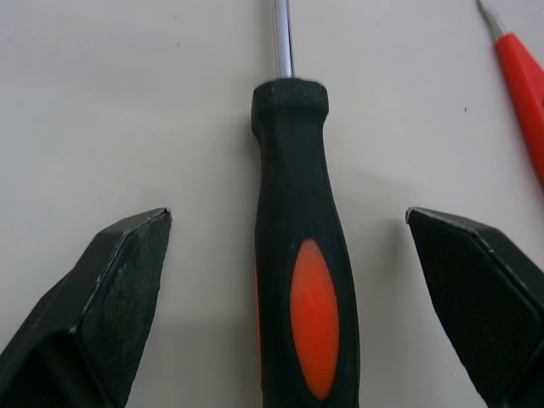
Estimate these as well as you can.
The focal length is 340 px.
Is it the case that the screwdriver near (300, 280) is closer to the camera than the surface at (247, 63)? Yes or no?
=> yes
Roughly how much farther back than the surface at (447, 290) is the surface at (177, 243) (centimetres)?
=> 2.6
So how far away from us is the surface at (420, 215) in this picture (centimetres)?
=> 9.0
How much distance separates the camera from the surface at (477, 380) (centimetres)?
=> 6.8
